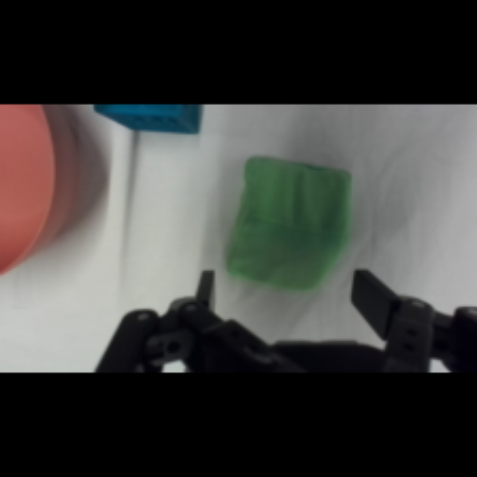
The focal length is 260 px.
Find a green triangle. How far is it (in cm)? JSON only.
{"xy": [290, 224], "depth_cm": 17.0}
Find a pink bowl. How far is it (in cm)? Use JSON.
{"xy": [26, 182], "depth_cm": 22.0}
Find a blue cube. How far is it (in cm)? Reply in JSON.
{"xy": [150, 118], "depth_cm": 16.7}
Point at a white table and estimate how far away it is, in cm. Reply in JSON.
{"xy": [426, 182], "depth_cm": 20.4}
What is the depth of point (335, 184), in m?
0.185
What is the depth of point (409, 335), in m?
0.083
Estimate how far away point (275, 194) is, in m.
0.178
